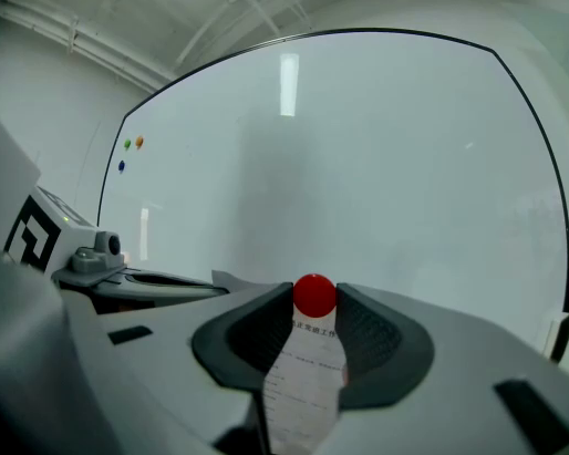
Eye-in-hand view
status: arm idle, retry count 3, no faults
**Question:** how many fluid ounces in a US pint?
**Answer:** 16 fluid ounces

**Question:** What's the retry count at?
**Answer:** 3 retries

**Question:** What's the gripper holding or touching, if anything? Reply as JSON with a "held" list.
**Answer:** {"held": ["round red magnet", "strip of printed paper"]}

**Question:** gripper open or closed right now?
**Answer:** It's mostly closed, with the fingers pinched around something.

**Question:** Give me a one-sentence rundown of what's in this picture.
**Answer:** A wrist or gripper camera looks past dark gripper fingers, with a red round piece and a strip of printed paper at their tips, toward a large whiteboard with a few small coloured magnets in its upper left.

**Question:** Depth to the round red magnet @ x=314, y=296, please.
**Answer:** About 11.5 cm

